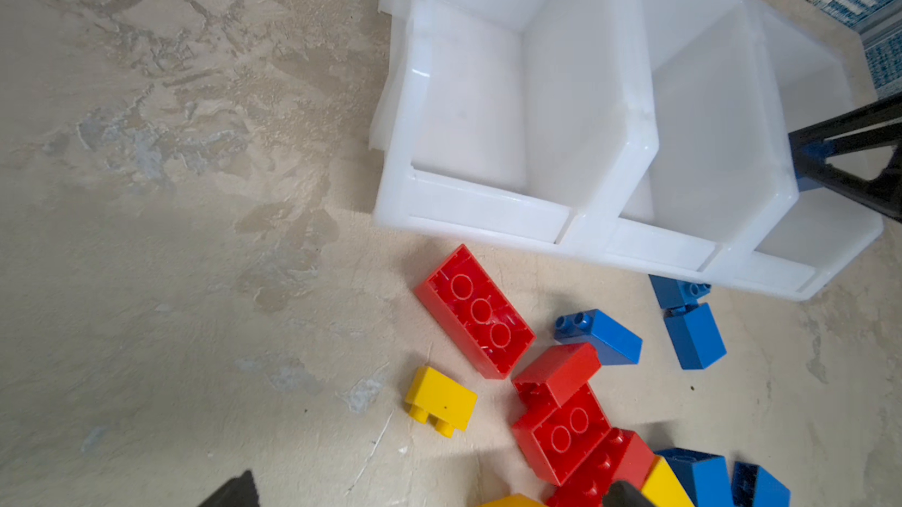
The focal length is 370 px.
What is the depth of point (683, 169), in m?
0.27
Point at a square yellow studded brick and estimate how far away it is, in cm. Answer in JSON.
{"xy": [436, 397], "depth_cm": 18.5}
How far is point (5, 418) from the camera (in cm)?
13.8
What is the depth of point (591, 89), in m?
0.20
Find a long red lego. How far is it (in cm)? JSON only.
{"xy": [462, 298], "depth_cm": 19.4}
